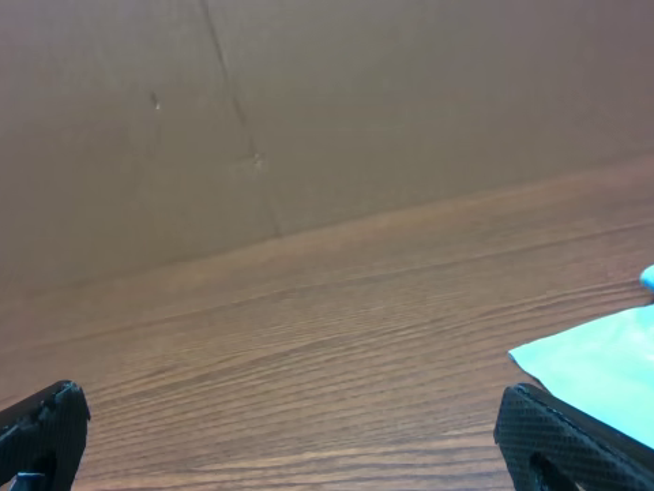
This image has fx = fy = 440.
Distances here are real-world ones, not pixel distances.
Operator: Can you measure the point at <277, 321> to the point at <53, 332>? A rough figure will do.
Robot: approx. 33 cm
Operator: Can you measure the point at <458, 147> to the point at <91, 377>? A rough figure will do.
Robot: approx. 52 cm
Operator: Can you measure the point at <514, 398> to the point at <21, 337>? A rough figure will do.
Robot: approx. 66 cm
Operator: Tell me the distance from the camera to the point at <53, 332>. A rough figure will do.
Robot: approx. 56 cm
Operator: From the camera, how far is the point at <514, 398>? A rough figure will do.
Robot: approx. 9 cm
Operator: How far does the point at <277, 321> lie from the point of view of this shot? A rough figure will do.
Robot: approx. 46 cm
